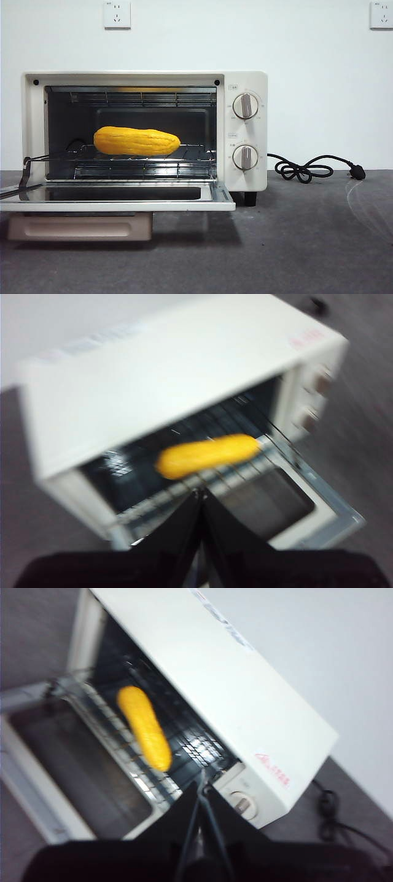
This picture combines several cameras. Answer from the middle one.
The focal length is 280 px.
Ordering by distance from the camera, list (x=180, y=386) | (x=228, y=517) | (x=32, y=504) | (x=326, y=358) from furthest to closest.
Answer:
(x=32, y=504) → (x=326, y=358) → (x=180, y=386) → (x=228, y=517)

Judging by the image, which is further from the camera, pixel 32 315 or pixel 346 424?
pixel 32 315

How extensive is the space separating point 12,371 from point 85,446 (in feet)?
1.802

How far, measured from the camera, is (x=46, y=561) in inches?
2.17

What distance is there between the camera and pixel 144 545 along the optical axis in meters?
0.081

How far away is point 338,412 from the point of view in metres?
0.516

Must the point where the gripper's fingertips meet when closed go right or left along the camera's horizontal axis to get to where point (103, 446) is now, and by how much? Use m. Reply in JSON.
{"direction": "left", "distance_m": 0.094}

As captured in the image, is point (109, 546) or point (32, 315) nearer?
point (109, 546)

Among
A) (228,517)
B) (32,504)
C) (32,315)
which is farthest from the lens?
(32,315)

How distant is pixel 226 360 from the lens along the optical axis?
324 mm

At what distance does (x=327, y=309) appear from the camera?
0.724 metres

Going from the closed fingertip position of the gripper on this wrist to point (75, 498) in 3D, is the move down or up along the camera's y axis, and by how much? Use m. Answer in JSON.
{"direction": "down", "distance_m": 0.030}

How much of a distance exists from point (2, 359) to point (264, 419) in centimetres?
61.0

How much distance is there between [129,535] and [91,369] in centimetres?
24.2

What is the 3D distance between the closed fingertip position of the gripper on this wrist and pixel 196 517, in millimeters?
21

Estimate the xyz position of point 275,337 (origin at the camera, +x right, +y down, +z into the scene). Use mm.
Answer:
(90, -127, 340)

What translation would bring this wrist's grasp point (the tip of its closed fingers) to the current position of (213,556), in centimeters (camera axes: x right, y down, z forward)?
(0.3, 0.8, -3.1)

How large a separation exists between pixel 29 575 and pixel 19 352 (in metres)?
0.743

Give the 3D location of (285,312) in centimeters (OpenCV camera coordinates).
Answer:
(11.2, -17.2, 37.4)

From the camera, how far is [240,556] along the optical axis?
0.058 m

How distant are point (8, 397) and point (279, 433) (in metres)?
0.640

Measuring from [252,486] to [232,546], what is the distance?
0.380 metres

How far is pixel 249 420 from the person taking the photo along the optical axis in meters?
0.487

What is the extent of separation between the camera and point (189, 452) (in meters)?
0.346

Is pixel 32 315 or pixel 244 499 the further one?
pixel 32 315

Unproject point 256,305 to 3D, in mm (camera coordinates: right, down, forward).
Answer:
(78, -192, 393)

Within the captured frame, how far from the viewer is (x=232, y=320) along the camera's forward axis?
1.232 feet
